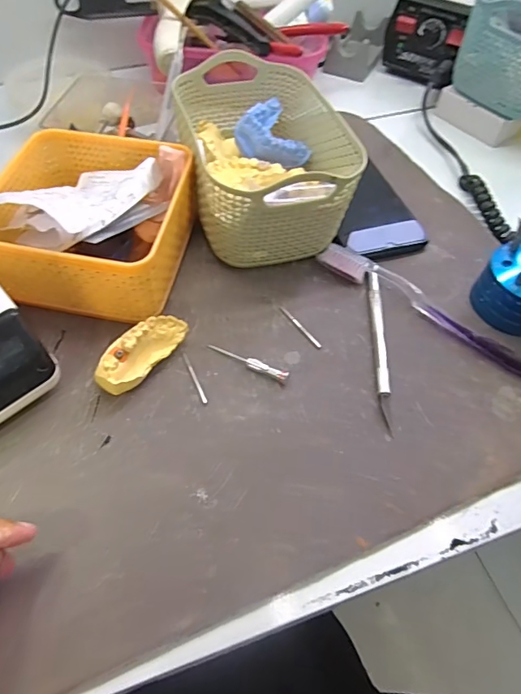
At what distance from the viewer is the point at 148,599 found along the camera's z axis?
0.241 meters

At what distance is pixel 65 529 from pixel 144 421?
7.3 centimetres

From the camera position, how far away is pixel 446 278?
14.91 inches

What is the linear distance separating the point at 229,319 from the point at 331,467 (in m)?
0.124

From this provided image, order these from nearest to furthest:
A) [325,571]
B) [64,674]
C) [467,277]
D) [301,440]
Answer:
[64,674], [325,571], [301,440], [467,277]

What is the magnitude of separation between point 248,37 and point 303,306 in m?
0.282

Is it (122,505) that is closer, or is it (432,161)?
(122,505)

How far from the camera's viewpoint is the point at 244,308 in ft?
1.143

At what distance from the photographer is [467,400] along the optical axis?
32.1 cm

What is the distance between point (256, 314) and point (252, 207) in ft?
0.259

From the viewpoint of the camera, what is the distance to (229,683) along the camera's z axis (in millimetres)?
498

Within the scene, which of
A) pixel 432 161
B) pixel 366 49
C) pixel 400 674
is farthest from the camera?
pixel 400 674

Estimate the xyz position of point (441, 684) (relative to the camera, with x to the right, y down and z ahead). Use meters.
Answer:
(0.319, 0.601, 0.899)

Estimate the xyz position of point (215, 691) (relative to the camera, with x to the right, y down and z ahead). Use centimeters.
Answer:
(-4.8, 35.1, 49.7)

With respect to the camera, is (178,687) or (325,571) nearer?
(325,571)

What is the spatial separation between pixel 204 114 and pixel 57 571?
0.369m

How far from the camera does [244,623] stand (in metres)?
0.240

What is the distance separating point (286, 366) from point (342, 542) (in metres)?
0.113

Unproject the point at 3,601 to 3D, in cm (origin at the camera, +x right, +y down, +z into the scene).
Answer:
(-12.9, 12.7, 23.3)

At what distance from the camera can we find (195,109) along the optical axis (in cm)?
39.9

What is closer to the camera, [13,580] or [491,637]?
[13,580]

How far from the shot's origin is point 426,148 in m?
0.478

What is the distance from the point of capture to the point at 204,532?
261mm
